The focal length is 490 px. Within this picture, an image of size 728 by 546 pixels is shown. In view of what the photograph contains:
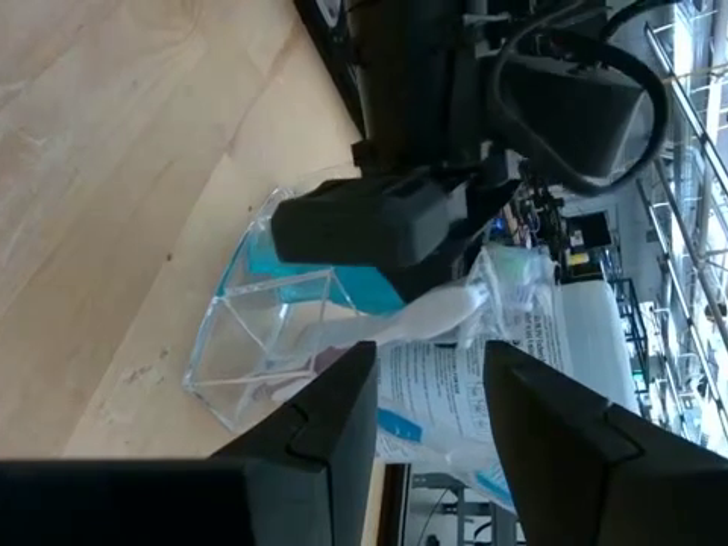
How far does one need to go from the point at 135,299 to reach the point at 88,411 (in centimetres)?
5.5

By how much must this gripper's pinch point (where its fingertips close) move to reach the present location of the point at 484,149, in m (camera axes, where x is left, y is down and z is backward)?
(-0.035, -0.070, -0.093)

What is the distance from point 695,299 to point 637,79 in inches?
195.20

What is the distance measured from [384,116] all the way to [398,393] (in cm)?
16.7

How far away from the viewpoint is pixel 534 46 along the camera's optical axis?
196 mm

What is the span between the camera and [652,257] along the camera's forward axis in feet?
14.305

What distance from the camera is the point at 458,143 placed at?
19.6 cm

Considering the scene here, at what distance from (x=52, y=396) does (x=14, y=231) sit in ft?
0.215

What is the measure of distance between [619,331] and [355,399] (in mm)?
232

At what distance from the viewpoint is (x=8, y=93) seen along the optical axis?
199 millimetres

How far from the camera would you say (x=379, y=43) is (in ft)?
0.615

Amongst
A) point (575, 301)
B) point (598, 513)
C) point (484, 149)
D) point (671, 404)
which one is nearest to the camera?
point (598, 513)

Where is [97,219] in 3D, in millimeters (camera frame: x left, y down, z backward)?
(121, -24, -226)

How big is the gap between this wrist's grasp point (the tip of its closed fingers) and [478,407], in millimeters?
181

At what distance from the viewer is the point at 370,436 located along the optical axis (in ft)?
0.288

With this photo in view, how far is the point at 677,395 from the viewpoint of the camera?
418.3cm

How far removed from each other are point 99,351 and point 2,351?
0.039 m

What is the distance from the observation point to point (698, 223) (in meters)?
4.251

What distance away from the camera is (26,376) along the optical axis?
7.36 inches

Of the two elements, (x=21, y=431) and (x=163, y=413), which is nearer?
(x=21, y=431)

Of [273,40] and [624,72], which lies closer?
[624,72]

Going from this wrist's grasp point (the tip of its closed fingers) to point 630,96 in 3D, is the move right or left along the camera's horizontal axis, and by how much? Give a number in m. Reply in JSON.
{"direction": "right", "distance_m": 0.080}

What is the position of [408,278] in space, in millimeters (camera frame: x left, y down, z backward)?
(-20, 2, -220)

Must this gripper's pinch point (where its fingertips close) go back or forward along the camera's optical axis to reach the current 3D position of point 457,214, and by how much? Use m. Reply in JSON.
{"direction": "forward", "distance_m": 0.061}

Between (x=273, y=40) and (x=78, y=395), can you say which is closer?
(x=78, y=395)

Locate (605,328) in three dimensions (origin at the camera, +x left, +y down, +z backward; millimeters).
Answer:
(-132, 30, -260)

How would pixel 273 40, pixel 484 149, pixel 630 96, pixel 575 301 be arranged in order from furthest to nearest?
pixel 273 40
pixel 575 301
pixel 484 149
pixel 630 96
